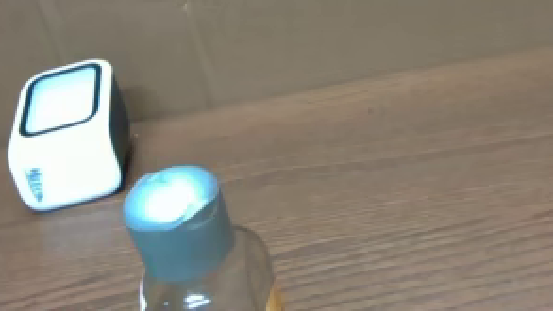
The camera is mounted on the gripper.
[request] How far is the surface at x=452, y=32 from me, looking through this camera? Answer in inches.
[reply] 23.4
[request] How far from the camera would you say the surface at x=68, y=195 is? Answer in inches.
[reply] 21.2
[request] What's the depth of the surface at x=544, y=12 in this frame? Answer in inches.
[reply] 22.6
